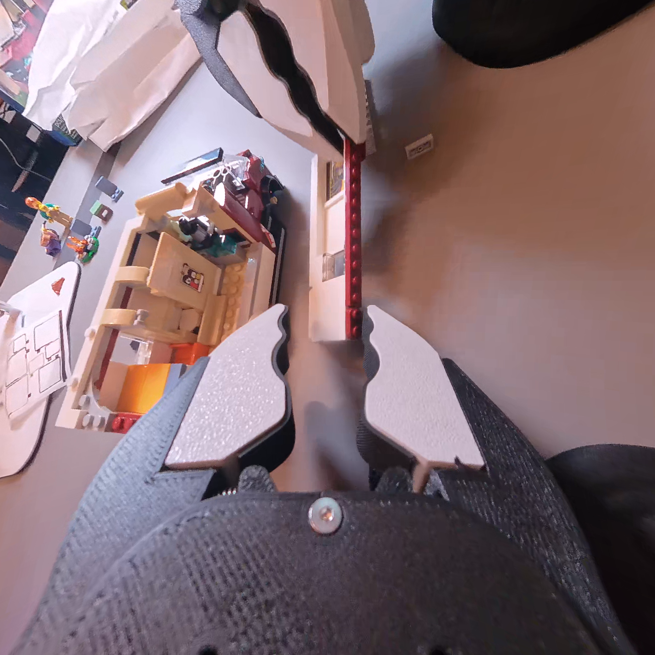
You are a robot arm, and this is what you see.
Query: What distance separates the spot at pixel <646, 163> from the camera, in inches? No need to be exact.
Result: 5 inches
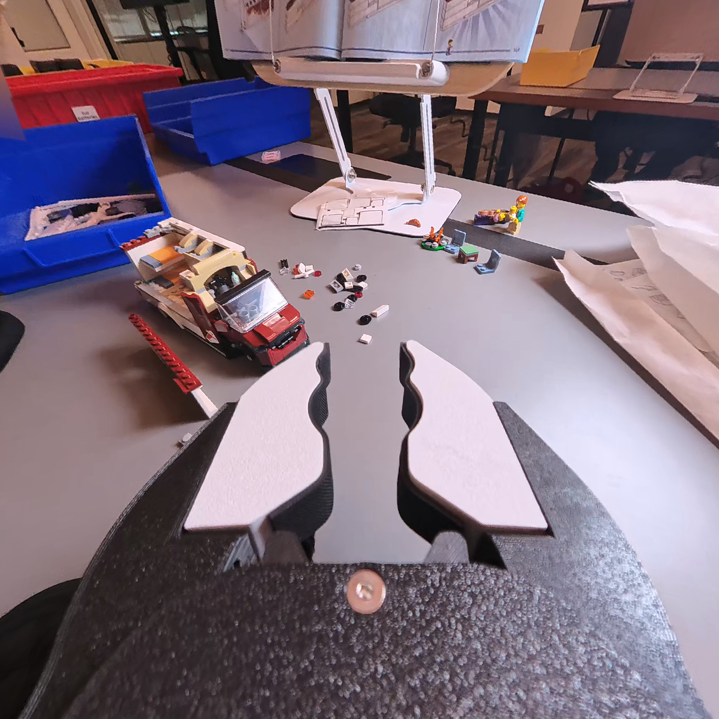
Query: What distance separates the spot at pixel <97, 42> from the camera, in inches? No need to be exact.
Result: 204 inches
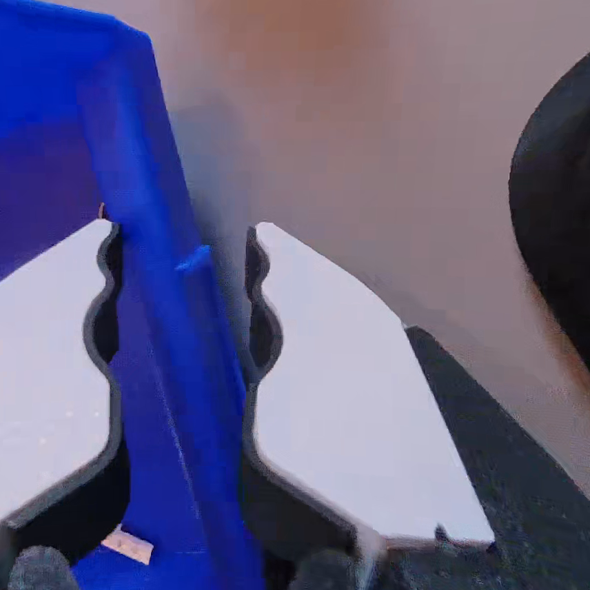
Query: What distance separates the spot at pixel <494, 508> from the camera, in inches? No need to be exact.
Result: 3 inches
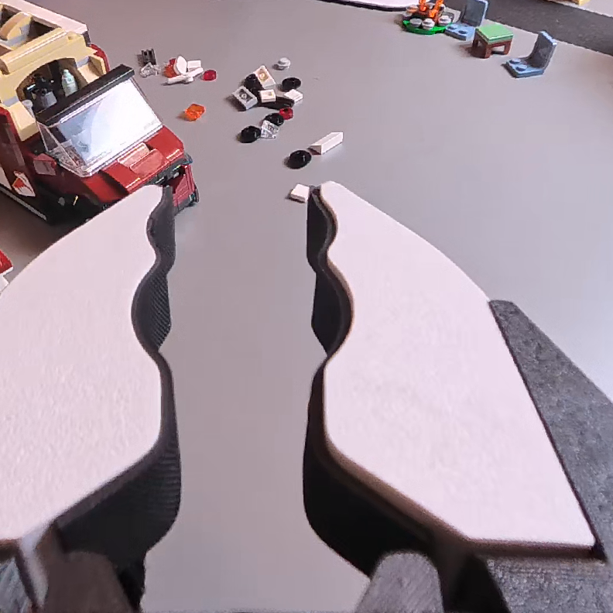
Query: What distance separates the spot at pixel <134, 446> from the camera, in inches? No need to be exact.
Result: 3 inches
